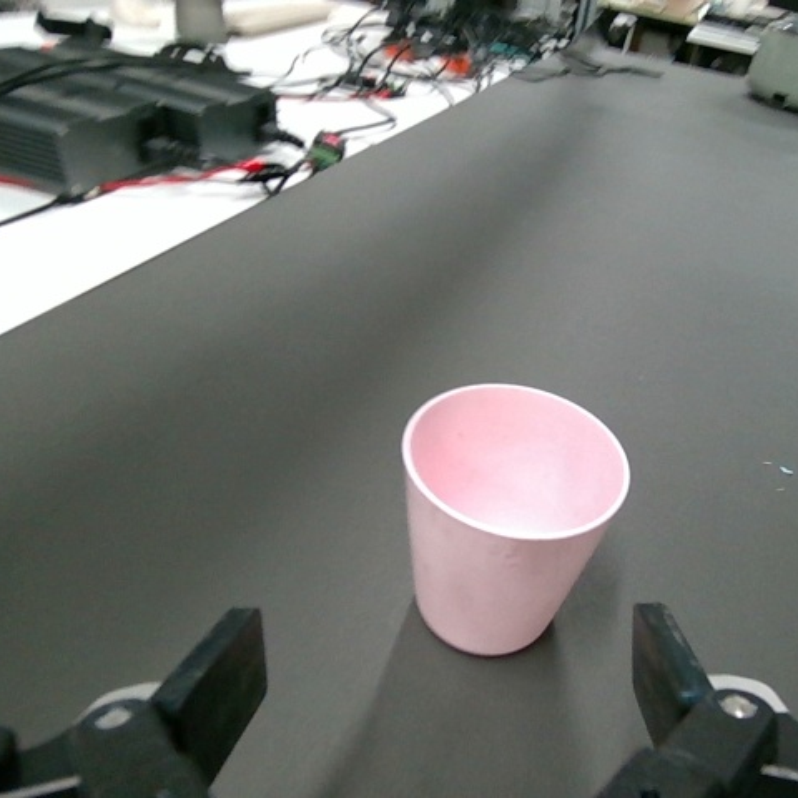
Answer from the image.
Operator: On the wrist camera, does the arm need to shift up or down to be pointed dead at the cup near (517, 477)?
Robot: up
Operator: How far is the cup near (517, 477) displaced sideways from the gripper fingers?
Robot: right by 0.8 inches
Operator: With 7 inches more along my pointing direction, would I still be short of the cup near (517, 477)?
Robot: no
